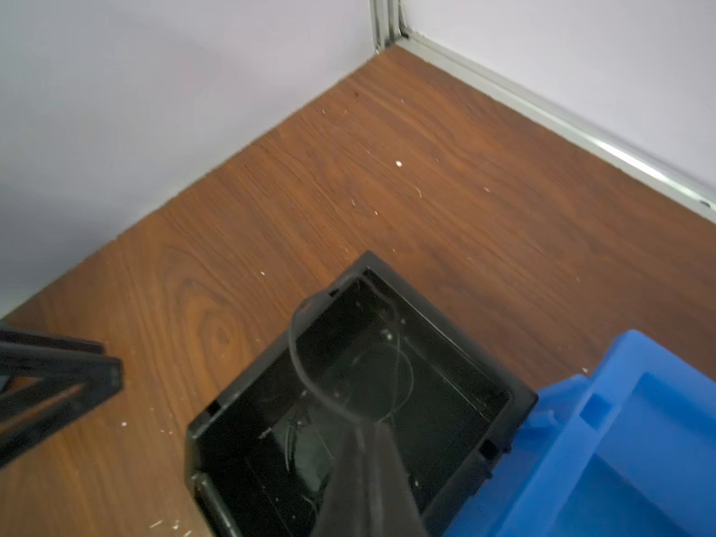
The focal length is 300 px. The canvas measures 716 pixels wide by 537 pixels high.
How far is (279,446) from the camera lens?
0.735ft

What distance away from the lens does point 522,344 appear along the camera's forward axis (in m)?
0.241

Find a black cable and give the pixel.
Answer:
(295, 356)

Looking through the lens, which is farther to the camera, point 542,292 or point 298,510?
point 542,292

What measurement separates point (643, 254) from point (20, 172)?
58.2cm

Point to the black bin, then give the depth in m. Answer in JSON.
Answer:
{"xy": [511, 396], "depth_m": 0.151}

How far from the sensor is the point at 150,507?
0.218 m

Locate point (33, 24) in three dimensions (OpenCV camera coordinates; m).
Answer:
(-0.264, -0.184, 0.242)

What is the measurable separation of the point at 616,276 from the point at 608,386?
18.6 cm

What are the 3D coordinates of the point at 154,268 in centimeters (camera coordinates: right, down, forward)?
(-21.8, 0.0, 32.1)

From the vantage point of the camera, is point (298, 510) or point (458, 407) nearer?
point (298, 510)

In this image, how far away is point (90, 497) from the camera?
22.6 centimetres

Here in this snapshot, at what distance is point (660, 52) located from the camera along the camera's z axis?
25.5 centimetres

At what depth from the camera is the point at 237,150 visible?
1.320 ft

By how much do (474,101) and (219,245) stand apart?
34.3 centimetres

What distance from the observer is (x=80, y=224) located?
347mm

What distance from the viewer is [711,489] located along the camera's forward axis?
141 millimetres

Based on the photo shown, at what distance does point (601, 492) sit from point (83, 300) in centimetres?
46.9

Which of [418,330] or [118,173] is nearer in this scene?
[418,330]
